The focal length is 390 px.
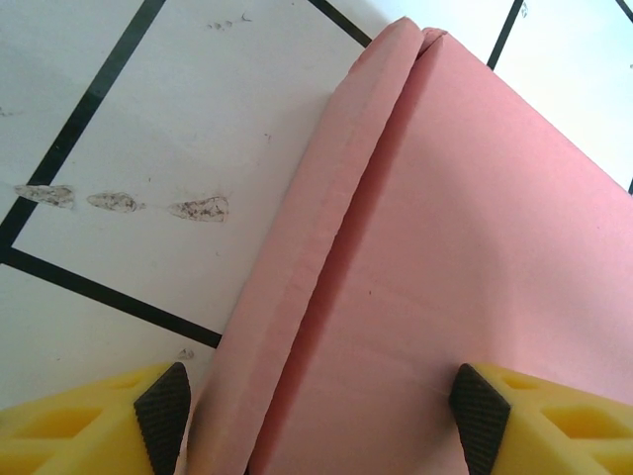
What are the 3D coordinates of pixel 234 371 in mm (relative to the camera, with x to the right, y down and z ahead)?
(-16, 26, 78)

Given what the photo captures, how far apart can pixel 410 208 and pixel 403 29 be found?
0.122ft

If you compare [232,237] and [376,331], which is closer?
[376,331]

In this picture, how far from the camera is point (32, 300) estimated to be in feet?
0.290

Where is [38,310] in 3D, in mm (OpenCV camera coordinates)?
(-63, 16, 89)

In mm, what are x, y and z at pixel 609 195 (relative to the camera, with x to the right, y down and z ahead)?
(81, -12, 106)

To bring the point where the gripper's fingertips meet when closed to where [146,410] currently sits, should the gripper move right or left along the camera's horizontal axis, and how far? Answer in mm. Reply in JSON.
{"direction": "left", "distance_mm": 34}

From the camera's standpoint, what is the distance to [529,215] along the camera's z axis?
95 mm

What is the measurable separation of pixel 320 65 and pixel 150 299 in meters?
0.081

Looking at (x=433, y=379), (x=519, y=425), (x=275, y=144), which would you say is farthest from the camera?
(x=275, y=144)

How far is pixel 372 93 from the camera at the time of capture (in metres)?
0.078

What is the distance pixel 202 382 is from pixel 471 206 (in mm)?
80

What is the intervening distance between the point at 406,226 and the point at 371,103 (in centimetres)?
2.6

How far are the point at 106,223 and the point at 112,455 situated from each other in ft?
0.173

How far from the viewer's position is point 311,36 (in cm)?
11.4

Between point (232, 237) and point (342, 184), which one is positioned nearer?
point (342, 184)

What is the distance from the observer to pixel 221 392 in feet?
0.263

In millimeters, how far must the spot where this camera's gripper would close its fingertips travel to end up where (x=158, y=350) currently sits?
42

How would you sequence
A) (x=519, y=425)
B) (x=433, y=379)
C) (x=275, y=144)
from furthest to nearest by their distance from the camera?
(x=275, y=144)
(x=433, y=379)
(x=519, y=425)

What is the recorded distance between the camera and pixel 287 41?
111mm

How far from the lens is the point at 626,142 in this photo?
0.176 m

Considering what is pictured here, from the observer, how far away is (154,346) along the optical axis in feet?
0.324

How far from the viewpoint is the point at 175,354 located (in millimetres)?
101

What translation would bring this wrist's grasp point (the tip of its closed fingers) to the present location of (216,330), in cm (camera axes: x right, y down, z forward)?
(-2.8, -1.0, 1.1)

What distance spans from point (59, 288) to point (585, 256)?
5.20 inches

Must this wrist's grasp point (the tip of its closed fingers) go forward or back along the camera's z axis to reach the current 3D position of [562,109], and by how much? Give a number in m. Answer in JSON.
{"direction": "forward", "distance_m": 0.065}
